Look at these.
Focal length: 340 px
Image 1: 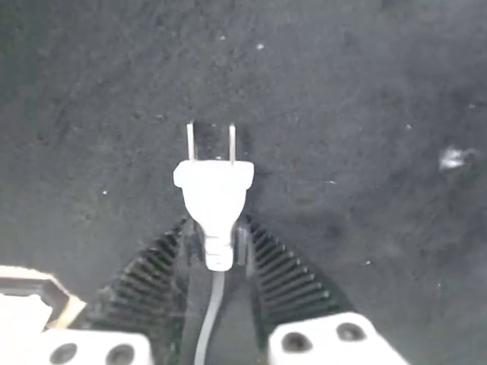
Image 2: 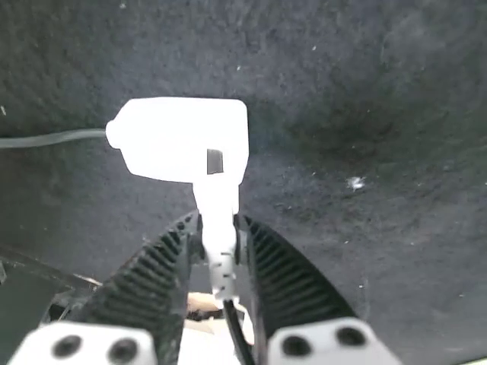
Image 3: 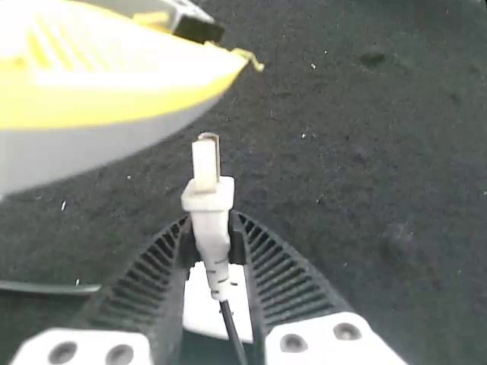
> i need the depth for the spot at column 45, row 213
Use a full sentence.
The range from the camera to the spot at column 45, row 213 is 16.9 cm.
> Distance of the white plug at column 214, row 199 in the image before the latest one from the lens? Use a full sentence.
From the lens, the white plug at column 214, row 199 in the image before the latest one is about 12.0 cm away.
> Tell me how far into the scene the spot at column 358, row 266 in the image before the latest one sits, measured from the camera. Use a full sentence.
By my estimate, the spot at column 358, row 266 in the image before the latest one is 19.7 cm from the camera.
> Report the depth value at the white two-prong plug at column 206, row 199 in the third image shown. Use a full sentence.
The distance between the lens and the white two-prong plug at column 206, row 199 in the third image shown is 11.2 cm.
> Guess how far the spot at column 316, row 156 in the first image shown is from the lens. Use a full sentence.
The camera depth at the spot at column 316, row 156 in the first image shown is 11.0 cm.
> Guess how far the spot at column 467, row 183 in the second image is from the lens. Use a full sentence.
The spot at column 467, row 183 in the second image appears at a camera distance of 14.2 cm.
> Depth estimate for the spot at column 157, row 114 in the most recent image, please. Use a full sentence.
Along the camera's viewing axis, the spot at column 157, row 114 in the most recent image is 6.1 cm out.
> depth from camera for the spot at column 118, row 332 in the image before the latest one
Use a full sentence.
From where the picture was taken, the spot at column 118, row 332 in the image before the latest one is about 7.7 cm away.
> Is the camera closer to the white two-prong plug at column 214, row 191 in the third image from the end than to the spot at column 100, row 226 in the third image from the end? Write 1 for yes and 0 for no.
1
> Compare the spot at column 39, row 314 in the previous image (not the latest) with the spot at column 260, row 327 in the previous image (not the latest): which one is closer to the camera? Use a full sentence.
Looking at the spot at column 39, row 314 in the previous image (not the latest) and the spot at column 260, row 327 in the previous image (not the latest), the camera sits closer to the spot at column 260, row 327 in the previous image (not the latest).
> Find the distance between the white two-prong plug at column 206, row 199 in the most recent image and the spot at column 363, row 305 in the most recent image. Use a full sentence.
Measured point to point, the white two-prong plug at column 206, row 199 in the most recent image and the spot at column 363, row 305 in the most recent image are 11.1 cm apart.
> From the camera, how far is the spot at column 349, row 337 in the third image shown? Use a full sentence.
The spot at column 349, row 337 in the third image shown is at a depth of 7.5 cm.
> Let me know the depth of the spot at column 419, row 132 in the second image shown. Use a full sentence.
The camera is separated from the spot at column 419, row 132 in the second image shown by 12.9 cm.
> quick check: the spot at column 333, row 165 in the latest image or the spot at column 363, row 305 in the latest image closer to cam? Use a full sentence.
Comparing the spot at column 333, row 165 in the latest image and the spot at column 363, row 305 in the latest image, the smaller distance from the camera belongs to the spot at column 363, row 305 in the latest image.
